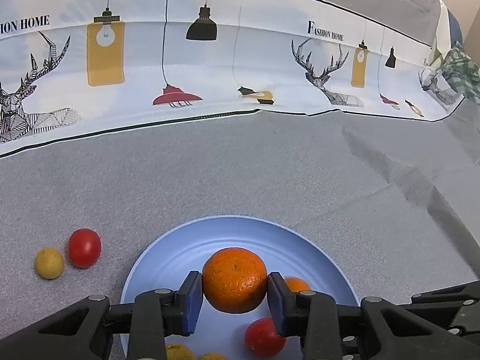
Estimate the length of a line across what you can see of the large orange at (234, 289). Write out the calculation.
Actual size ≈ 3.3 cm
Edges: (234, 247), (234, 313)
Size in pixels = 313 − 247 = 66 px
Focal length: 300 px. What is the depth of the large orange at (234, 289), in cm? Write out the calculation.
Distance from the camera = focal length × actual size ÷ size in pixels = 300 × 3.3 ÷ 66 = 15.0 cm
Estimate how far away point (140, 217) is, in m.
0.285
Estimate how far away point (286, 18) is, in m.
0.516
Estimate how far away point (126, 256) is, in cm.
25.2
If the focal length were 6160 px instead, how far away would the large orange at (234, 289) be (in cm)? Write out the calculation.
Distance from the camera = focal length × actual size ÷ size in pixels = 6160 × 3.3 ÷ 66 = 308.0 cm
